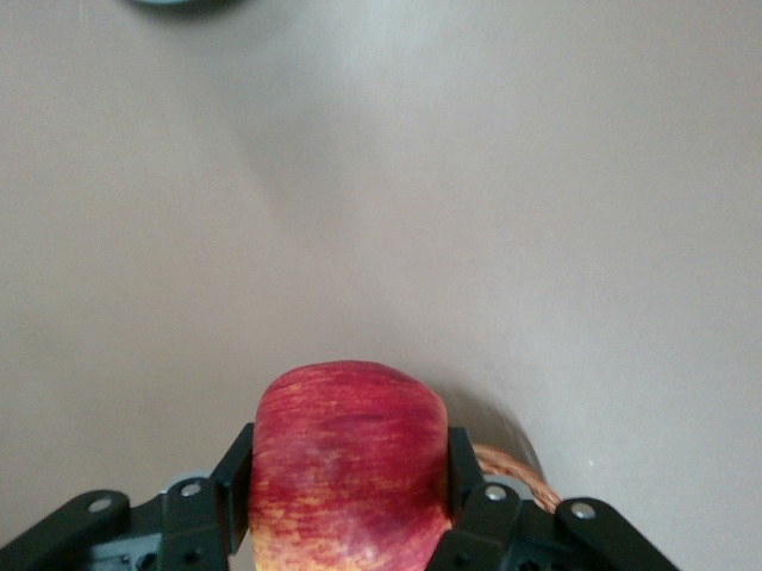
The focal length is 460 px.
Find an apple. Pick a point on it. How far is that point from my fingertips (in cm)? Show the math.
Where the fingertips would meet: at (355, 464), depth ≈ 16.4 cm
Apple: at (348, 493), depth ≈ 11.5 cm
Forward = object depth - fingertip depth = 11.5 - 16.4 = -4.9 cm
Right of the fingertips ≈ 0.1 cm
Down from the fingertips ≈ -1.2 cm
Straight-line distance = √(forward² + right² + down²) = √((-4.9)² + 0.1² + (-1.2)²) = 5.0 cm
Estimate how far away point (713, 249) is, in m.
0.376
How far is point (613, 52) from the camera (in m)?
0.360
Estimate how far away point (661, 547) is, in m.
0.424
